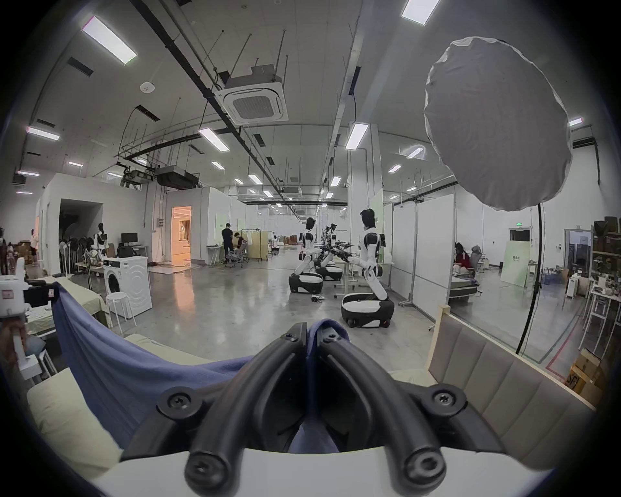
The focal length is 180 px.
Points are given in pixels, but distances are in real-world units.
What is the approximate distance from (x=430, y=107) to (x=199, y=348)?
8.969ft

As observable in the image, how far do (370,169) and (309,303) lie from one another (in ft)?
15.859

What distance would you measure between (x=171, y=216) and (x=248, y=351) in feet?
24.477

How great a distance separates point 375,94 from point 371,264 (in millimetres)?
4817

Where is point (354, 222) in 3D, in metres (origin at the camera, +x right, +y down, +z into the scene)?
(1.416, -0.873, 5.862)

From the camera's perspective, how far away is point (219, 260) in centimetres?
714.2

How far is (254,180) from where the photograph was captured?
7.228 m

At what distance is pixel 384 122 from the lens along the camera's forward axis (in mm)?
5121

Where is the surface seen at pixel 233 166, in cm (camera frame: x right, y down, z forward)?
(-379.3, -405.1, 794.9)

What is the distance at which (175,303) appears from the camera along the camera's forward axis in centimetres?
263.1

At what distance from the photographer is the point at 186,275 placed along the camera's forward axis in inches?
183.32

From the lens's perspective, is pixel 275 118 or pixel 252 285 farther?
pixel 252 285

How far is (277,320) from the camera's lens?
250.6 cm

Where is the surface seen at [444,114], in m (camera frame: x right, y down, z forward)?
(0.690, -0.691, 0.611)

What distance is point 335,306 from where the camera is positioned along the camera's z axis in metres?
3.089

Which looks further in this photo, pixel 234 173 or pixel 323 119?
pixel 234 173

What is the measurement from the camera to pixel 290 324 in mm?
2384

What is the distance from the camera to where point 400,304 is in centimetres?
297.9

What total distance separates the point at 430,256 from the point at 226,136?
25.267ft

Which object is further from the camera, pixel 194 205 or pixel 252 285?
pixel 194 205

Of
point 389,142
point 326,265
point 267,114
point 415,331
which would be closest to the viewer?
point 415,331

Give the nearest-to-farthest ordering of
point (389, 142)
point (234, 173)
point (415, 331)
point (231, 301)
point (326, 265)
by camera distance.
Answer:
point (415, 331)
point (231, 301)
point (326, 265)
point (389, 142)
point (234, 173)

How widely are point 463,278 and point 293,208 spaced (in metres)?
6.996
